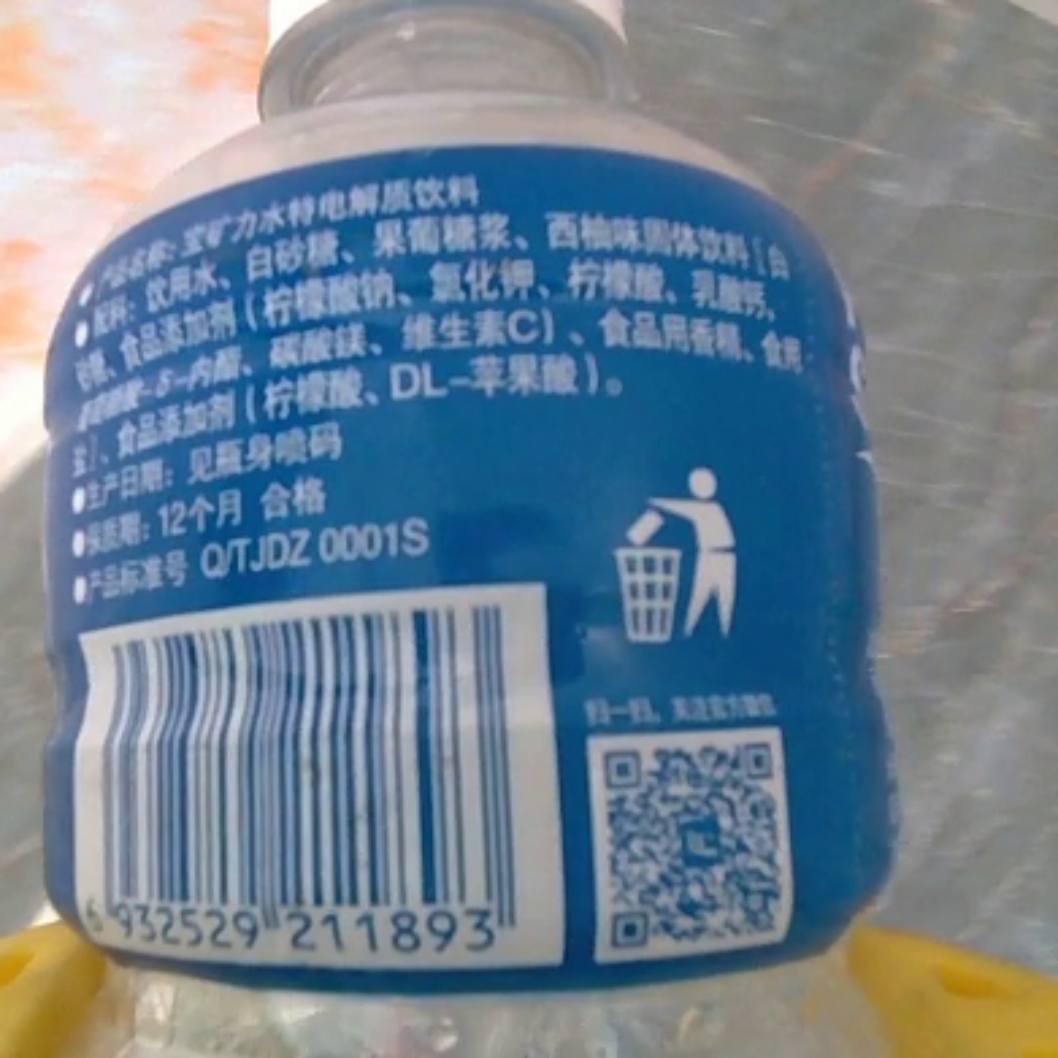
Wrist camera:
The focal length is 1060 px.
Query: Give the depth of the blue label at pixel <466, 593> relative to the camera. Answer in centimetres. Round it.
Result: Maybe 6 centimetres.
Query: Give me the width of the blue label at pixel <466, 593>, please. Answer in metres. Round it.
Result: Something like 0.06 metres.
